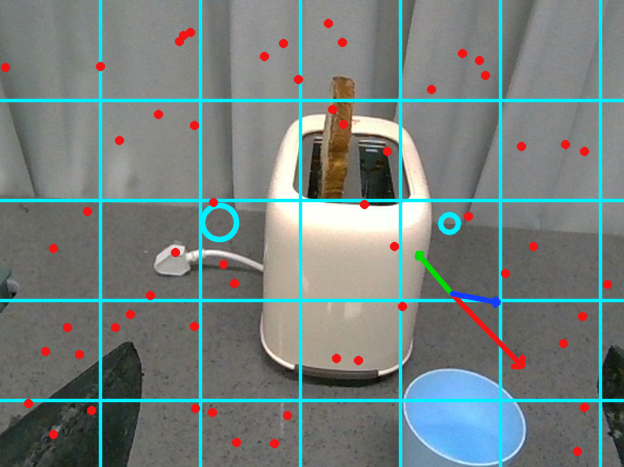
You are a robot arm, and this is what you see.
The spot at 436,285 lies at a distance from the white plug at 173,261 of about 288 mm.
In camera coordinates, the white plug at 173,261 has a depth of 590 mm.
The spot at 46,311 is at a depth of 537 mm.
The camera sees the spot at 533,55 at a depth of 593 mm.
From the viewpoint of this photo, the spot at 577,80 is 608 mm away.
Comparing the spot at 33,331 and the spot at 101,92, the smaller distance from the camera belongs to the spot at 33,331.
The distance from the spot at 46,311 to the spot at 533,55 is 569 mm.
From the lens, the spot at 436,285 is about 605 mm away.
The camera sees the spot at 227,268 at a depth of 608 mm.
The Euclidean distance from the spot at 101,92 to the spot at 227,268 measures 275 mm.
